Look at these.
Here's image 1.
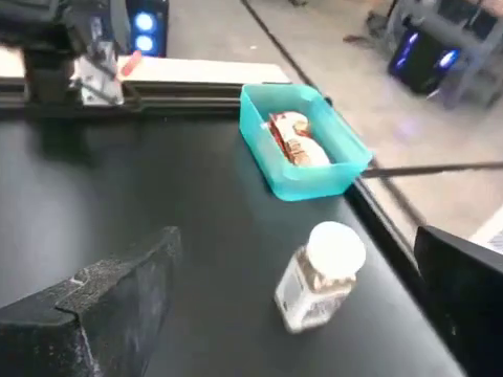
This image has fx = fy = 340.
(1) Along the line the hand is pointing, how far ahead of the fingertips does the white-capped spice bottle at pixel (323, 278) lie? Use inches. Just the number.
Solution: 5
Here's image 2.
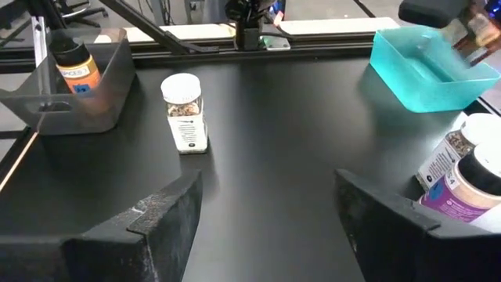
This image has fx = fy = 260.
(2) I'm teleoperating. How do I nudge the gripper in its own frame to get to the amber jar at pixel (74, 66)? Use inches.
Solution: 10 to the left / 1 up / 11 forward
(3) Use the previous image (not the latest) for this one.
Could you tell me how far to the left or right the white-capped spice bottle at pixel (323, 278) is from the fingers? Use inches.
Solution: 1 to the right
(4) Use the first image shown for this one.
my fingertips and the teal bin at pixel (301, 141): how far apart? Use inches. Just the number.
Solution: 15
